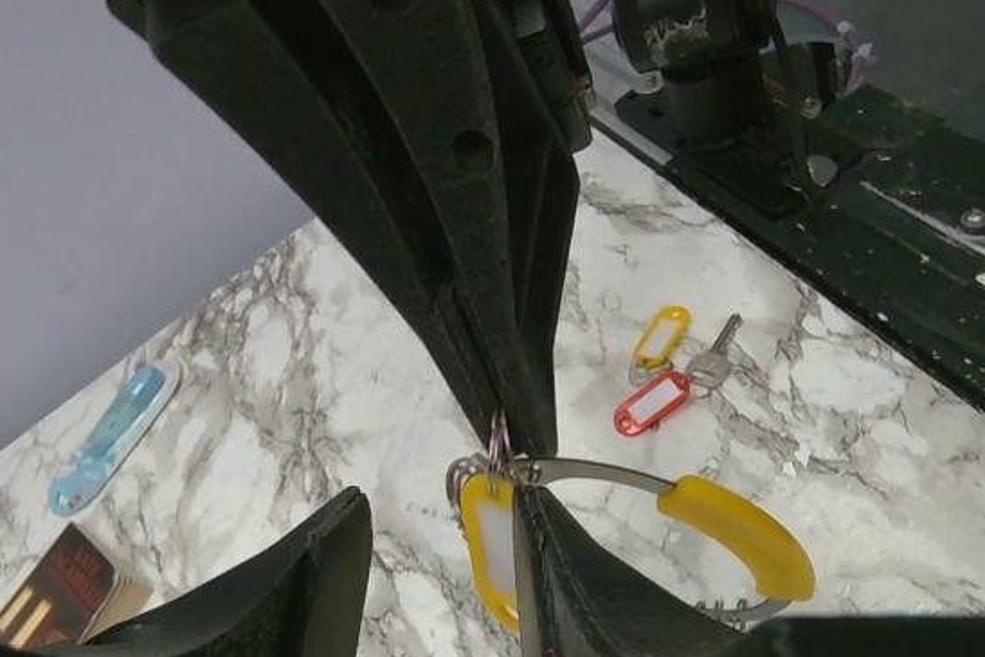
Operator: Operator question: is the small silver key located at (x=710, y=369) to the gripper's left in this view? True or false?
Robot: False.
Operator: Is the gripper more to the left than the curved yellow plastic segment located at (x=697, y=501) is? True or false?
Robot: True.
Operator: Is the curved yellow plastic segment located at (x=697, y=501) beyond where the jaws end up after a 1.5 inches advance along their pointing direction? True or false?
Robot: False.
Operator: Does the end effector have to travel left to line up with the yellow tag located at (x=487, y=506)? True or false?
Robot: False.
